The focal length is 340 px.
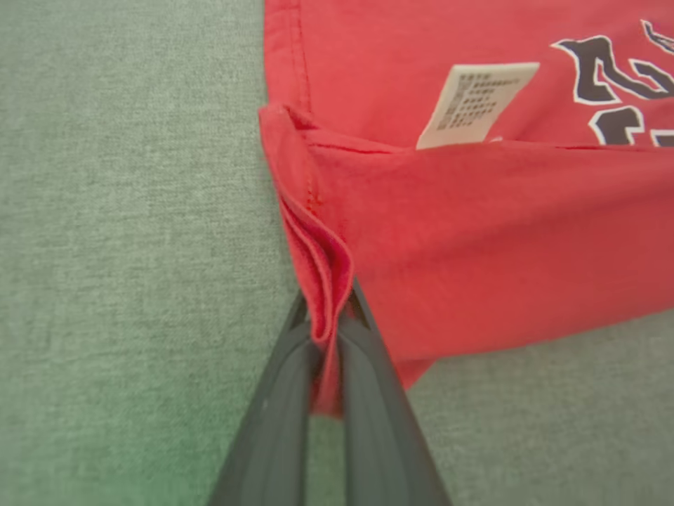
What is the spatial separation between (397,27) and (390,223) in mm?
117

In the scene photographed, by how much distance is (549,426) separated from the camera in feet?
0.34

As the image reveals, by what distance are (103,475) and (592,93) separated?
0.24 m

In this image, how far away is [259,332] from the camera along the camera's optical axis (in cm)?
10.1

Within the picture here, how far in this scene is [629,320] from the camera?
4.82 inches

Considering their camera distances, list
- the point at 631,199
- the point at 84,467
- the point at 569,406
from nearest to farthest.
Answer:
1. the point at 84,467
2. the point at 569,406
3. the point at 631,199

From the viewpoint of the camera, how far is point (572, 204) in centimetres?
12.8

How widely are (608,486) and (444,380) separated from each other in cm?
6.1

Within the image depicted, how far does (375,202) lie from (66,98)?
5.01 inches

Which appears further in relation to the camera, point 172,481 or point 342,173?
point 342,173

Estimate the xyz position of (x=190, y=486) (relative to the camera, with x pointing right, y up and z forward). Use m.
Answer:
(-0.039, -0.062, 0.084)

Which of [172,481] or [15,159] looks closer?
[172,481]

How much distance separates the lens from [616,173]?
136mm

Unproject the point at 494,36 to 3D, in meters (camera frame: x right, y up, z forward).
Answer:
(0.081, 0.111, 0.177)

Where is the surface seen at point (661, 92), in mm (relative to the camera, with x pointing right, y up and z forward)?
(162, 80, 169)

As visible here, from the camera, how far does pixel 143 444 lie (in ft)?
0.28

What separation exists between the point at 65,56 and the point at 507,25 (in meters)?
0.21

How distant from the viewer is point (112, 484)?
3.21 inches

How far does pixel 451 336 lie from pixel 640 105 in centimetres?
15.5

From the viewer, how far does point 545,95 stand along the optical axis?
156 millimetres

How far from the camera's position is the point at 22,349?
8.9 cm

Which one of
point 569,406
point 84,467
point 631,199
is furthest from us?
point 631,199

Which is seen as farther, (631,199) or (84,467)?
(631,199)
